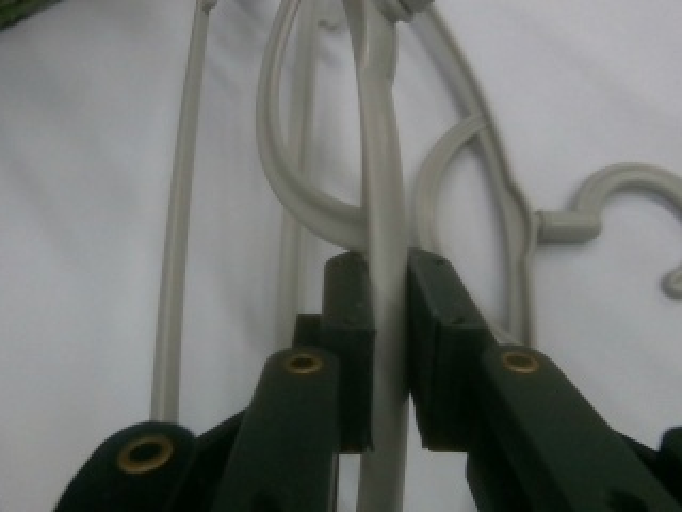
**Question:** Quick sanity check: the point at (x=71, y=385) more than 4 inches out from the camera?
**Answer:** yes

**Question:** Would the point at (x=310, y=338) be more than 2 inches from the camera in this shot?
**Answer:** yes

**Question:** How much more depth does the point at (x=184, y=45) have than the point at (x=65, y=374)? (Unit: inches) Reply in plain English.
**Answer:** 3 inches, approximately.

